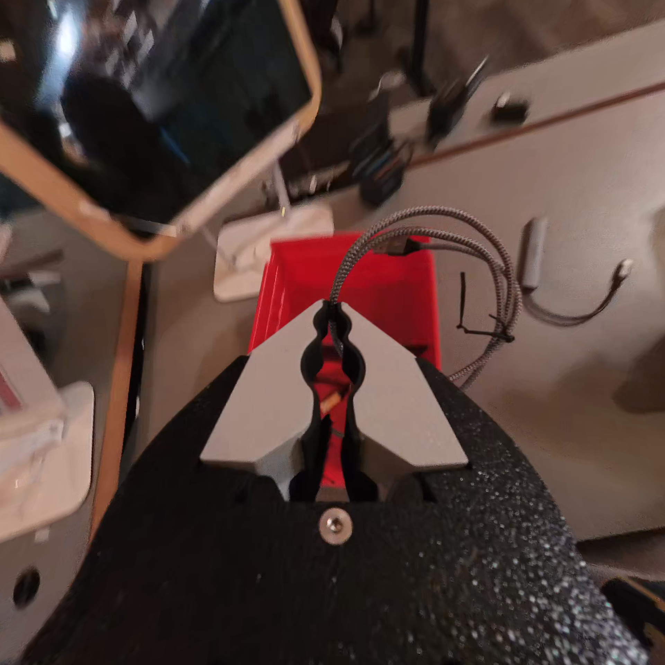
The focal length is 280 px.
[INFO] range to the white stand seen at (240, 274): 50 centimeters.
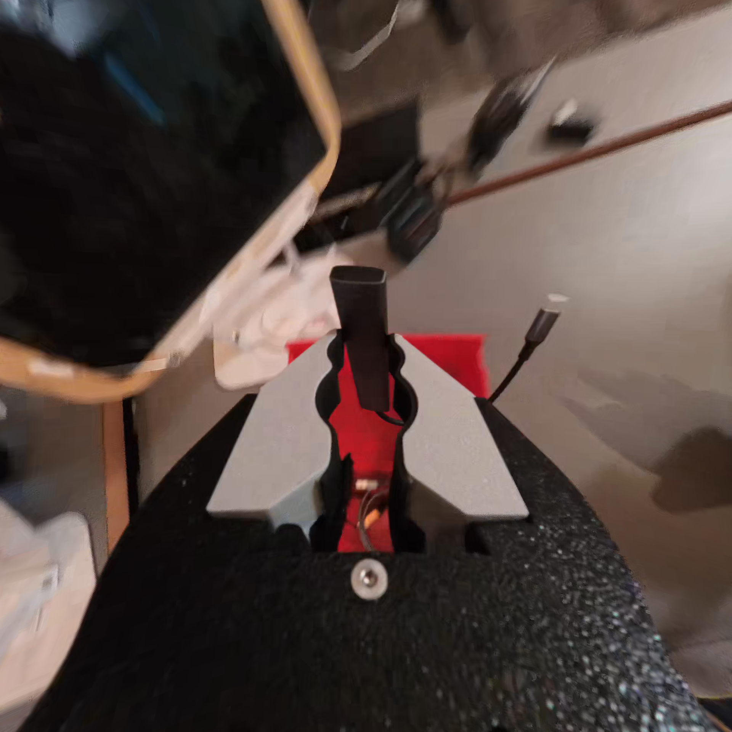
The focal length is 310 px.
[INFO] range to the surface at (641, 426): 37 centimeters.
